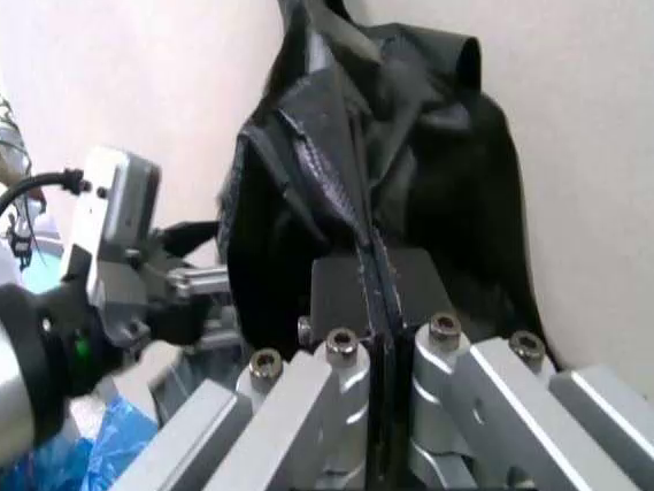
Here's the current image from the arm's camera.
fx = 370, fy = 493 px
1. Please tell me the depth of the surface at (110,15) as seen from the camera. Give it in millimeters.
458 millimeters
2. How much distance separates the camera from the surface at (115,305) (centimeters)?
24.0 centimeters
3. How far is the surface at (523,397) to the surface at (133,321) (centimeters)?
24.7 centimeters
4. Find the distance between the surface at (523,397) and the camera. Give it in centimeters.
6.9 centimeters
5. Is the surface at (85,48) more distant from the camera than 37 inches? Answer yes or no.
no
